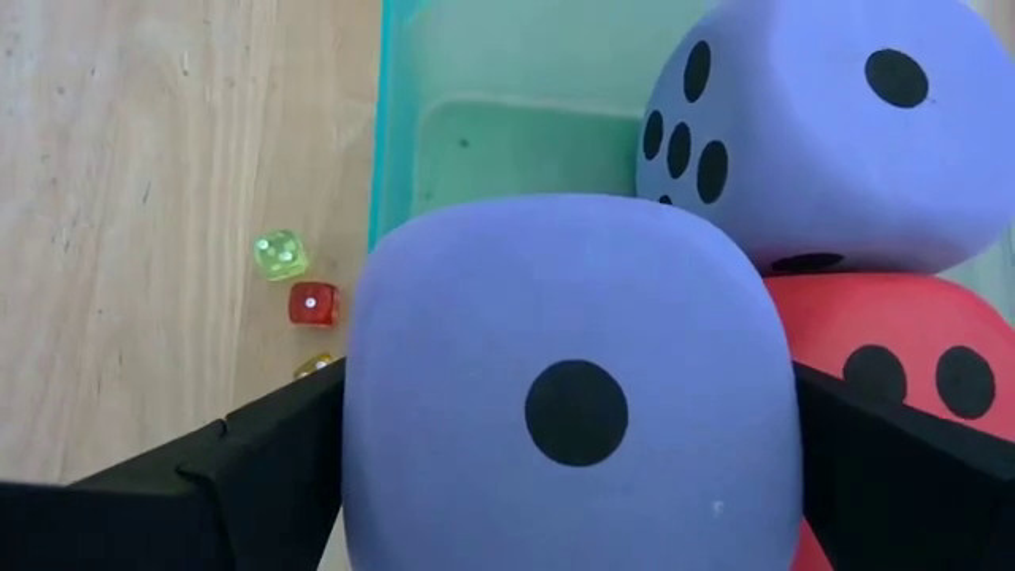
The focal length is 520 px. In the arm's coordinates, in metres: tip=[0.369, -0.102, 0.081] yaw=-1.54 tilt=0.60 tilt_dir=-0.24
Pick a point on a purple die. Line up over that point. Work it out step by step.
Purple die: at (573, 395)
Going straight down, the gripper lands at: (561, 376)
Gap right in the image ≈ -0.007 m, ignoring height (the point only appears right of the landing spot because of the viewpoint)
Gap up in the image ≈ -0.005 m
Image right, in the arm's axes = (cos(yaw), sin(yaw)) = (cos(-1.54), sin(-1.54)) = (0.031, -1.000)
Image up, in the arm's axes = (-sin(yaw), cos(yaw)) = (1.000, 0.031)
Move = gap right × image right + gap up × image up = -0.007 × (0.031, -1.000) + (-0.005) × (1.000, 0.031) = (-0.005, 0.007) m
Goal = tip + move = (0.369, -0.102) + (-0.005, 0.007) = (0.364, -0.095) m
Length of the move = √((-0.005)² + 0.007²) = 0.009 m
Lined up before the move (within 0.02 m)? 0.009 < 0.02, so yes
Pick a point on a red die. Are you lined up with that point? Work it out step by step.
Red die: at (888, 365)
Going straight down, the gripper lands at: (561, 376)
Gap right in the image ≈ 0.078 m
Gap up in the image ≈ 0.003 m
Image right, in the arm's axes = (cos(yaw), sin(yaw)) = (cos(-1.54), sin(-1.54)) = (0.031, -1.000)
Image up, in the arm's axes = (-sin(yaw), cos(yaw)) = (1.000, 0.031)
Move = gap right × image right + gap up × image up = 0.078 × (0.031, -1.000) + 0.003 × (1.000, 0.031) = (0.005, -0.078) m
Goal = tip + move = (0.369, -0.102) + (0.005, -0.078) = (0.374, -0.180) m
Length of the move = √(0.005² + (-0.078)²) = 0.078 m
Lined up (within 0.02 m)? 0.078 ≥ 0.02, so no
